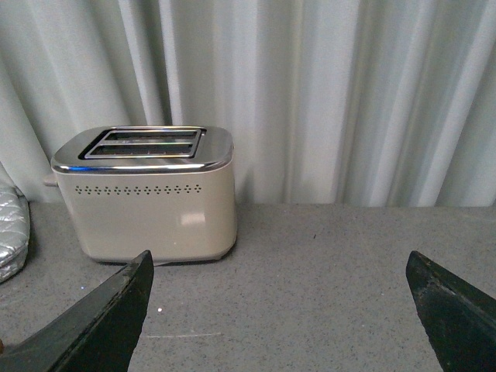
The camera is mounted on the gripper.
Which side of the fingers is the toaster on, and how far over? A rough figure will do.
Maybe 15 centimetres to the left.
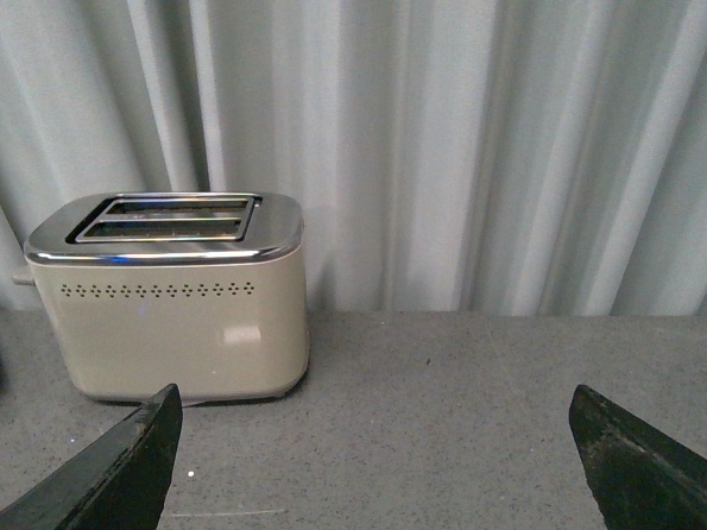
Which side of the fingers is the toaster on, and how far over? A rough figure will do.
Maybe 14 centimetres to the left.
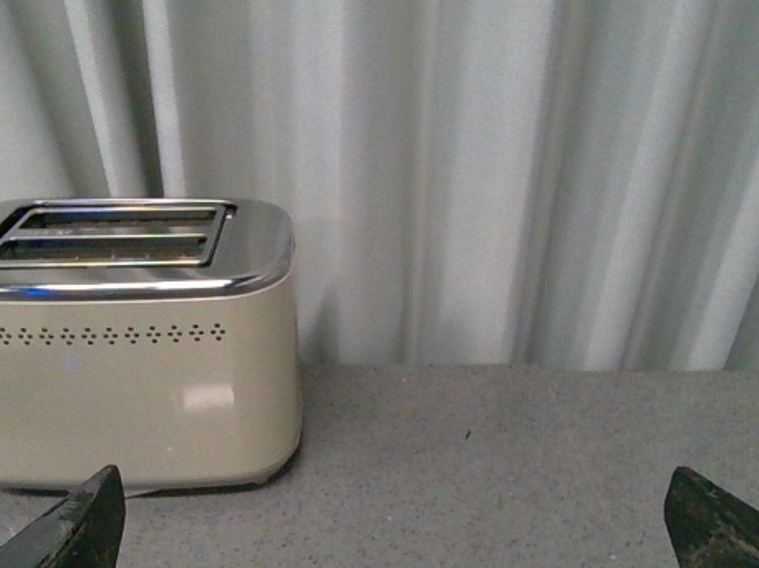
Which side of the fingers is the toaster on, and how far over? A rough figure will do.
Maybe 15 centimetres to the left.
